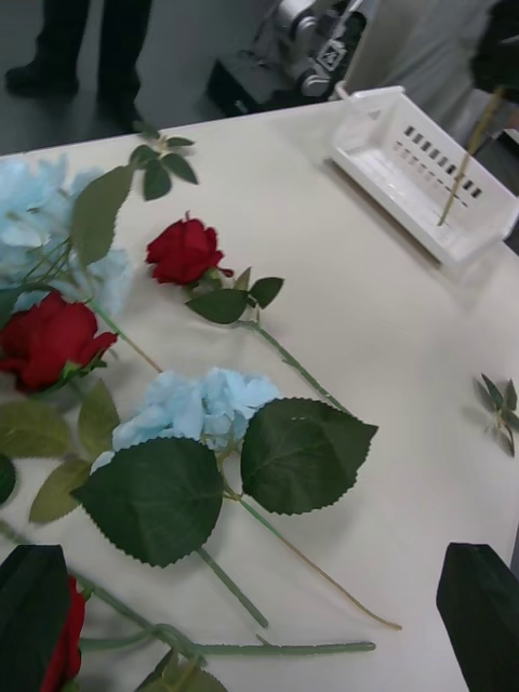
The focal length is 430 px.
Is it the spot at pixel (x=471, y=177) or the spot at pixel (x=297, y=509) that's farther from the camera?
the spot at pixel (x=471, y=177)

Is it the spot at pixel (x=215, y=38) or the spot at pixel (x=98, y=536) that's farther from the camera?
the spot at pixel (x=215, y=38)

Is it the spot at pixel (x=376, y=28) or the spot at pixel (x=487, y=663) that's farther from the camera?
the spot at pixel (x=376, y=28)

Give the depth of the spot at pixel (x=43, y=58) relative to the camera.
1.600 meters

what is distance between the spot at pixel (x=43, y=58) and the spot at pixel (x=376, y=28)
1.242 meters

